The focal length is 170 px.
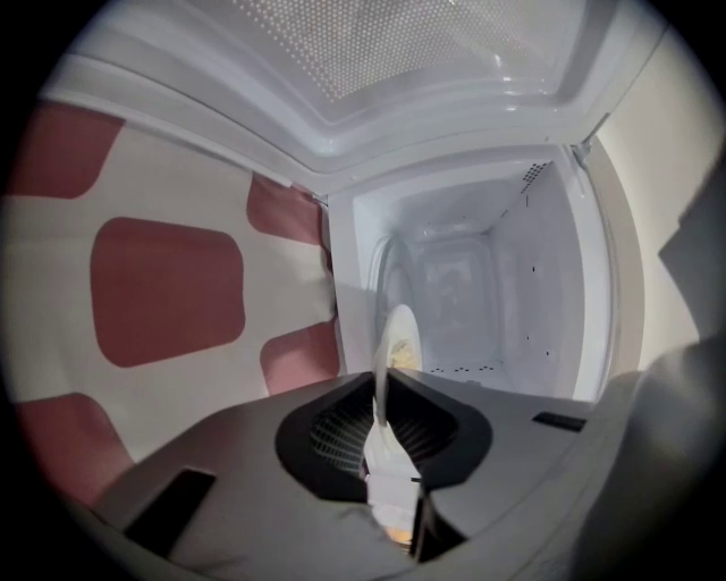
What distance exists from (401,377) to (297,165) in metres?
0.148

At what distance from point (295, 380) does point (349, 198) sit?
0.519 feet

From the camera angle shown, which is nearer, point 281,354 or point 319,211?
point 281,354

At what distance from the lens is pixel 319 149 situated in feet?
0.277

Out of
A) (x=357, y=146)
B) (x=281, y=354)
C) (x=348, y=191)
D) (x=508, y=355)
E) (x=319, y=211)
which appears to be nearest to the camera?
(x=357, y=146)

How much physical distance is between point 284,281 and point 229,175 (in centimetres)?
8.3

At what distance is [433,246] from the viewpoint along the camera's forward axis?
34.9 centimetres

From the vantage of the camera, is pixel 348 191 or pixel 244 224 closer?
pixel 244 224

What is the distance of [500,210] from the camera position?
0.635 feet

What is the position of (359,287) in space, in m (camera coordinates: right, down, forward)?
(-0.010, 0.000, 0.144)

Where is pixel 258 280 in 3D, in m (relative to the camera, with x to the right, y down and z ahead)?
(-0.074, -0.005, 0.102)

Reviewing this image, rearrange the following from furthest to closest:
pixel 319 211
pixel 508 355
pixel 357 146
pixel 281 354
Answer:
1. pixel 508 355
2. pixel 319 211
3. pixel 281 354
4. pixel 357 146

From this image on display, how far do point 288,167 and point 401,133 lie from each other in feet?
0.241

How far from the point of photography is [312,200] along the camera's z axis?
0.489 feet

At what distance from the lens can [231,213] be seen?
8.5 centimetres

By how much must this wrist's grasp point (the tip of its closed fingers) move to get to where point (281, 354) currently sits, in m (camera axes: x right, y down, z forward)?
(-0.072, -0.004, 0.002)

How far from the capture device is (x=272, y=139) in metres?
0.066

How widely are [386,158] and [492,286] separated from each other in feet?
1.086

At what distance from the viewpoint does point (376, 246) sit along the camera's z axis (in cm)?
16.8

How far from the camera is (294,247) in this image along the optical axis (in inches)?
5.17

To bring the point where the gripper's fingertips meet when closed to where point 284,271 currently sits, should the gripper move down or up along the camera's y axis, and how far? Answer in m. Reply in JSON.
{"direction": "up", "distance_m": 0.065}

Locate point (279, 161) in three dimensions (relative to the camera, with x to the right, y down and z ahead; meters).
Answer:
(-0.056, -0.078, 0.085)

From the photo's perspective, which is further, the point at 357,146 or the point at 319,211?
the point at 319,211

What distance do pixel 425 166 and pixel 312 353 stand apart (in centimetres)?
17.8

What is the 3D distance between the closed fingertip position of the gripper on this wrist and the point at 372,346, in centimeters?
3.8

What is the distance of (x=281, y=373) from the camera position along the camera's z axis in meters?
0.109

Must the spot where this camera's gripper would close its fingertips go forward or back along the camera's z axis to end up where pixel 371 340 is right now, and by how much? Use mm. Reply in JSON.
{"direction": "forward", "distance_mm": 38}
